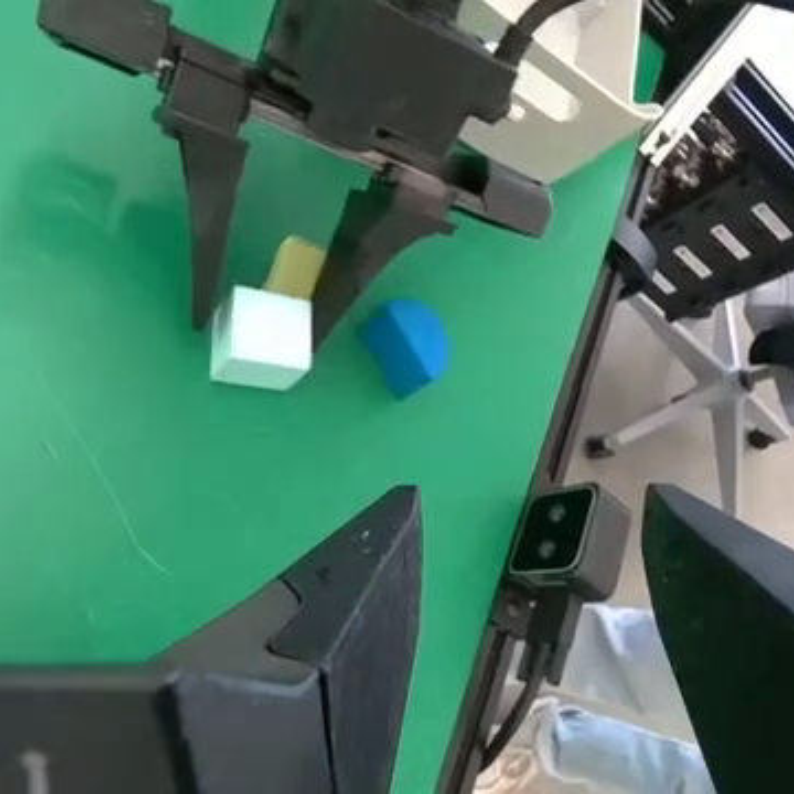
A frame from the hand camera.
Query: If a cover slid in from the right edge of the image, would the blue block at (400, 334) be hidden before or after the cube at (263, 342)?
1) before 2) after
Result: 1
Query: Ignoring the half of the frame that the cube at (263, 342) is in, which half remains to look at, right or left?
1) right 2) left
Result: 1
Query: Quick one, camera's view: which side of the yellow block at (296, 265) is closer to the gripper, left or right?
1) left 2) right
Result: 2
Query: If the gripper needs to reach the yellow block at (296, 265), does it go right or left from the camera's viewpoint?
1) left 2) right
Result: 1
